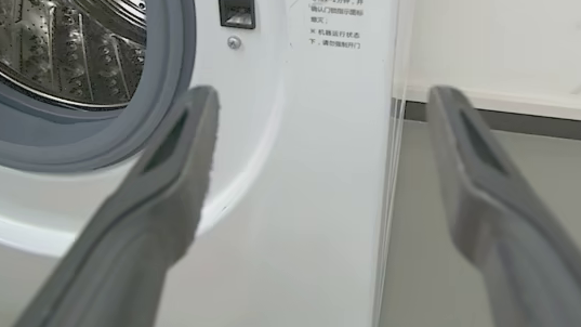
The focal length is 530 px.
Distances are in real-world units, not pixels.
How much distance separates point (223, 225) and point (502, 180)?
34.8 cm

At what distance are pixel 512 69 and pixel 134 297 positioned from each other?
941 mm

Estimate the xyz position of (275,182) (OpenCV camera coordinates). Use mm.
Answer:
(-11, 12, 378)

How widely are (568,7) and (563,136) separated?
0.256 metres

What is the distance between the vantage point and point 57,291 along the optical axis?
2.87 inches

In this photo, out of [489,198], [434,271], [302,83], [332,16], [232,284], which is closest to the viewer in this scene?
[489,198]

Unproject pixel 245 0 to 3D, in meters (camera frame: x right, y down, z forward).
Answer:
(-0.028, -0.098, 0.311)

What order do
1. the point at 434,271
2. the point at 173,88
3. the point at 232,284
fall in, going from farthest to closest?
the point at 434,271, the point at 232,284, the point at 173,88

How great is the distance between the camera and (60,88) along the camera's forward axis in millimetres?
556

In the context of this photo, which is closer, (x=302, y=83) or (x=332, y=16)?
(x=332, y=16)

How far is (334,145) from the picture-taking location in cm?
34.4

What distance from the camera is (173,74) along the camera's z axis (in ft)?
1.190

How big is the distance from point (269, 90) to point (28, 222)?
1.005ft

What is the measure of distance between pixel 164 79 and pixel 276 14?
0.333ft

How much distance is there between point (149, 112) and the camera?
39.0 centimetres

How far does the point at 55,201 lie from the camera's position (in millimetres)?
494

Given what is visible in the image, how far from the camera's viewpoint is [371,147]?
0.337 metres

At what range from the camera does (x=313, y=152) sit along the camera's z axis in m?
0.351

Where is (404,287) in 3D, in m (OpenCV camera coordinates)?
(0.153, 0.164, 0.747)

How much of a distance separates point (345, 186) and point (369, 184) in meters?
0.017

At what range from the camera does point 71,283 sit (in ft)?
0.242

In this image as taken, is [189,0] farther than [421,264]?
No

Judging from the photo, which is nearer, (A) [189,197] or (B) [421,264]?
(A) [189,197]
